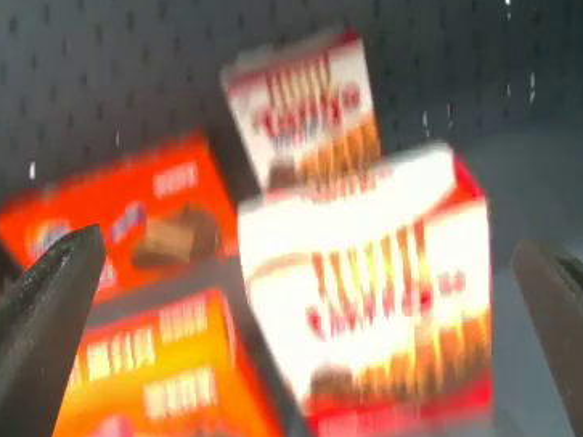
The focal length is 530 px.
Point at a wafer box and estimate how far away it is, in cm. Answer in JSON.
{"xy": [365, 248], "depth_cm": 20.2}
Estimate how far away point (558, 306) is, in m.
0.105
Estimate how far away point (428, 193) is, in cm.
21.3
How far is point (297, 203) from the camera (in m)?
0.230
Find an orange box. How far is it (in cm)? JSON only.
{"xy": [154, 198], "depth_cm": 40.6}
